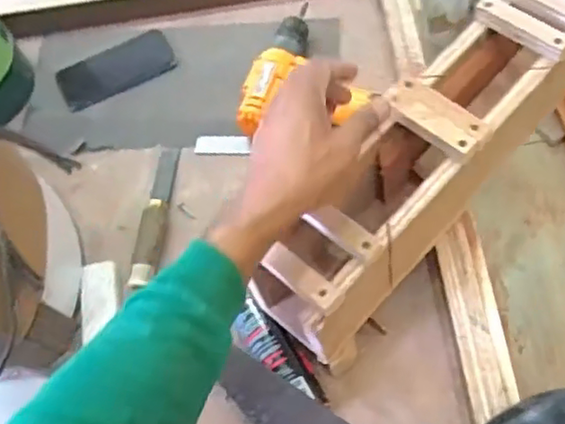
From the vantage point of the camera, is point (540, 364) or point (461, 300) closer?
point (461, 300)

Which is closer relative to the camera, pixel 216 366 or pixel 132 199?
pixel 216 366

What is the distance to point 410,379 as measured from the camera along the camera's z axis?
2.080 feet

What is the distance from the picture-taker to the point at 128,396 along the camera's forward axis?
0.383 meters

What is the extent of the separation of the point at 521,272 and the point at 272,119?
26.61 inches

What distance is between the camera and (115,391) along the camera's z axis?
15.14 inches

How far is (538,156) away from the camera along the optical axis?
3.671 ft

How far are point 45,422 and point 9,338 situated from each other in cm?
25.4

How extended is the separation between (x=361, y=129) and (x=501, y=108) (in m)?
0.169

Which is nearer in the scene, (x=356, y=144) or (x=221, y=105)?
(x=356, y=144)

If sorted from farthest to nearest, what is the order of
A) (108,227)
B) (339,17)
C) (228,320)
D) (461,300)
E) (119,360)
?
1. (339,17)
2. (108,227)
3. (461,300)
4. (228,320)
5. (119,360)

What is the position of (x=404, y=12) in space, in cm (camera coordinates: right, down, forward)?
(16.3, -25.8, 81.8)

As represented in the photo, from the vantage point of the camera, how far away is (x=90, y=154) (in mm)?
826

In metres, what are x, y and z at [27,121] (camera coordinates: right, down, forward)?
(-0.315, -0.108, 0.855)

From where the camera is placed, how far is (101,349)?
0.407 meters

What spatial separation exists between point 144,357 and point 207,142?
45.2 centimetres

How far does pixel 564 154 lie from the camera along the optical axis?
3.595ft

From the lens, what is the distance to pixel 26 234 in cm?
64.3

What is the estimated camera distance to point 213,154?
2.685 feet

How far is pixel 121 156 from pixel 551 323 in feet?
2.318

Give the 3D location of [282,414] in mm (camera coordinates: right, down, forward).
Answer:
(0, 194, 570)

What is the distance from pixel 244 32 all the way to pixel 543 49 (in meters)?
0.426

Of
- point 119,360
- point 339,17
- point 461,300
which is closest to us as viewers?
point 119,360
